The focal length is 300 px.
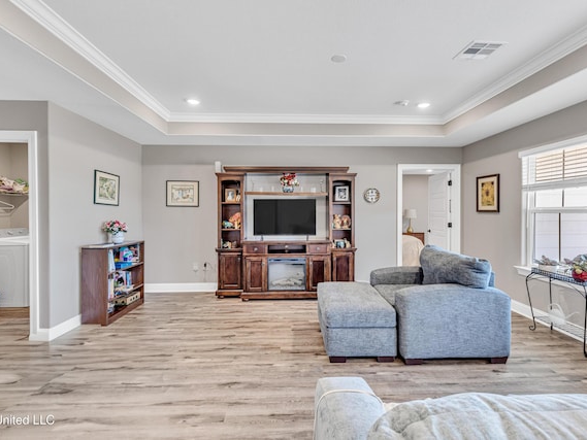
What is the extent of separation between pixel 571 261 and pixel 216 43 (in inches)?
157

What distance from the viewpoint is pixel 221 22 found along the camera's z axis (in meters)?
2.28

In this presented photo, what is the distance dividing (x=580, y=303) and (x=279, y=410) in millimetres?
3318

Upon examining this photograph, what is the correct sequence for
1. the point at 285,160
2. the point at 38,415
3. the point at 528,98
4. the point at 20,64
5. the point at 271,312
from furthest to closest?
1. the point at 285,160
2. the point at 271,312
3. the point at 528,98
4. the point at 20,64
5. the point at 38,415

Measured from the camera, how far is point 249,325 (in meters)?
3.56

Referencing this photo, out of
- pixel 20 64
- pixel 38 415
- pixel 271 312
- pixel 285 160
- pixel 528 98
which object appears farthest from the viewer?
pixel 285 160

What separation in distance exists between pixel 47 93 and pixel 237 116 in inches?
86.3

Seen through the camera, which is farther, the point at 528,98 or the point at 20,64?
the point at 528,98

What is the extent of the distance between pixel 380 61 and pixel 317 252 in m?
2.76

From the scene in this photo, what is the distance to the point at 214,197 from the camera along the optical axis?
16.8 feet

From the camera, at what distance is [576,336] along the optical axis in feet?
10.1

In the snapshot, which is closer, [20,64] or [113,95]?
[20,64]

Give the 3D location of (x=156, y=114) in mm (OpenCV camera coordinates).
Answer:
(-1853, -1422, 4069)

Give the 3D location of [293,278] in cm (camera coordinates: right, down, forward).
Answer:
(0, 92, 472)

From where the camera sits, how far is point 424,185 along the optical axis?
28.3 feet

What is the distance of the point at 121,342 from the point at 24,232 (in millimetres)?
2936

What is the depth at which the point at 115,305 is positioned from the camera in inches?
154

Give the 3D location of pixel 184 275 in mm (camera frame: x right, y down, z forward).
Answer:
(-1843, 938, 5078)

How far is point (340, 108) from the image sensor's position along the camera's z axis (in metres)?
4.15

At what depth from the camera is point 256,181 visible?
5.06 metres

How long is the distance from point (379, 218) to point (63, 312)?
4541 mm

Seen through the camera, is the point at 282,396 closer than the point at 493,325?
Yes

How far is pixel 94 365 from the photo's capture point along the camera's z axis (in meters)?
2.61
